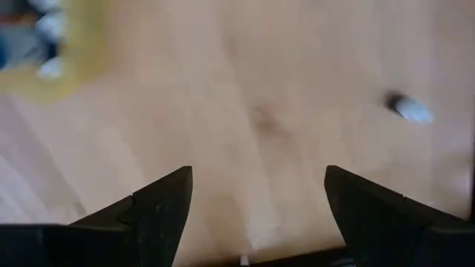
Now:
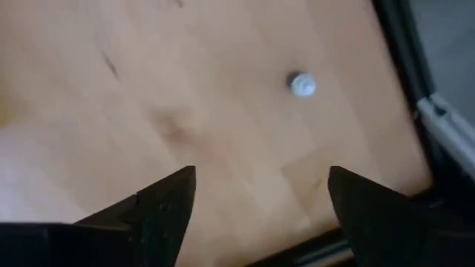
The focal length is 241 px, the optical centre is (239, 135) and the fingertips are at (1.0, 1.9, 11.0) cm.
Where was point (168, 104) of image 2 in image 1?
[270, 95]
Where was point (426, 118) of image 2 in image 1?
out of view
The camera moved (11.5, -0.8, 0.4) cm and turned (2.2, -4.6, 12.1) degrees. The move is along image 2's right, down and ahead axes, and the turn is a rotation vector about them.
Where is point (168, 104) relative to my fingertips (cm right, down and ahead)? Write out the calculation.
Match in image 1: (270, 95)
Lens distortion: small
With the camera's turn undone = (270, 95) rotated by (-2.2, 4.6, -12.1) degrees = (281, 96)
Shift in x = 281 - 168 = 113 px
Pixels from centre = 281 - 239 = 42 px
Depth = (focal length * move right - pixels from centre * move ahead) / shift = (241 * 11.5 - 42 * 0.4) / 113 = (2771.5 - 16.8) / 113 = 2754.7 / 113 = 24.4 cm
Right of the camera = (x - centre x) * depth / focal length = (168 - 239) * 24.4 / 241 = -7.2 cm
Down from the camera = (y - centre y) * depth / focal length = (104 - 135) * 24.4 / 241 = -3.1 cm
Offset = (right, down, depth) - fingertips = (-7.2, -3.1, 24.4) - (1.0, 1.9, 11.0) = (-8.2, -5.0, 13.4) cm
If I closed now, would that point be between the fingertips? no
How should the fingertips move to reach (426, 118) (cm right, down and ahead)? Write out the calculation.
Match in image 1: out of view, so can't triangulate
Depth ~ 23.8 cm
Right of the camera ~ 18.7 cm
Down from the camera ~ -1.8 cm
Offset = (right, down, depth) - fingertips = (18.7, -1.8, 23.8) - (1.0, 1.9, 11.0) = (17.7, -3.7, 12.8) cm
If I closed now, would that point be between the fingertips? no
